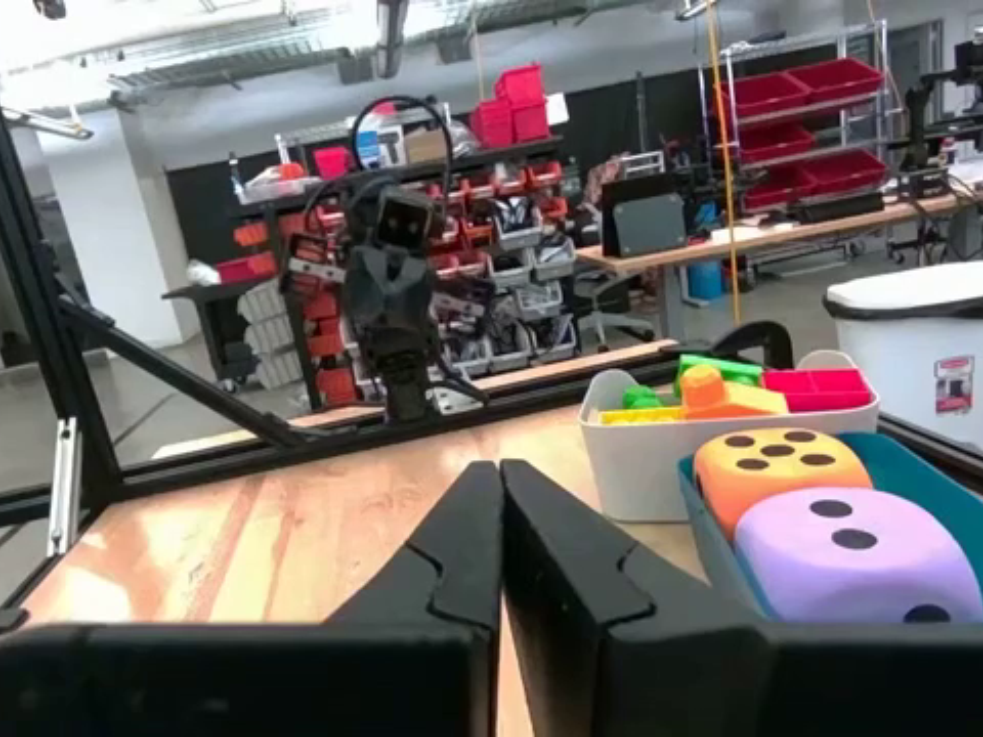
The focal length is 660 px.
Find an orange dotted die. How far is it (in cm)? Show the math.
Location: (756, 463)
Opposite edges: (704, 495), (844, 444)
Apparent span = √((844 - 704)² + (495 - 444)²) = 149 px
Real span ≈ 8.5 cm
Distance from the camera = focal length × real span / apparent span = 660 × 8.5 / 149 = 37.7 cm
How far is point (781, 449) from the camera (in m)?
0.379
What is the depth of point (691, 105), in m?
4.985
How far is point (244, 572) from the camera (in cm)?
53.5
